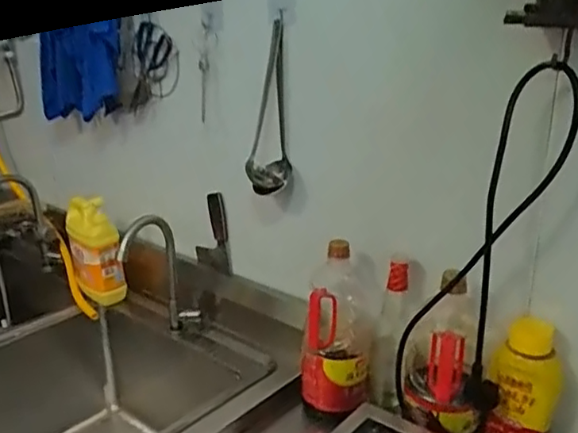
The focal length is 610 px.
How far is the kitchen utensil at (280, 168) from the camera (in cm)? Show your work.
Endpoints: (273, 22), (283, 187)
Real size ≈ 28.6 cm
Apparent size = √((283 − 273)² + (187 − 22)²) = 165 px
Depth = focal length × real size ÷ apparent size = 610 × 28.6 ÷ 165 = 105.7 cm
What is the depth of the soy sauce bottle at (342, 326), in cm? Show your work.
Endpoints: (348, 241), (330, 414)
Real size ≈ 29.5 cm
Apparent size = √((348 − 330)² + (414 − 241)²) = 174 px
Depth = focal length × real size ÷ apparent size = 610 × 29.5 ÷ 174 = 103.4 cm
